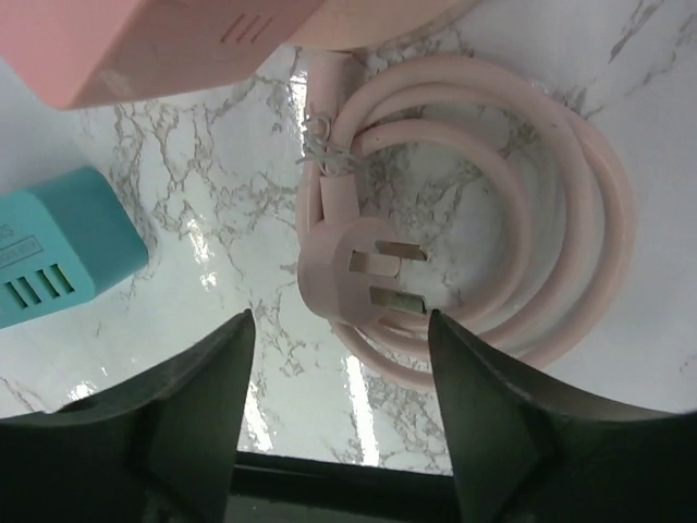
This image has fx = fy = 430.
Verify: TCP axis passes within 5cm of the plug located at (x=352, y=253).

yep

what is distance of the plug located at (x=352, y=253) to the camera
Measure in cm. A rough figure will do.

roughly 13cm

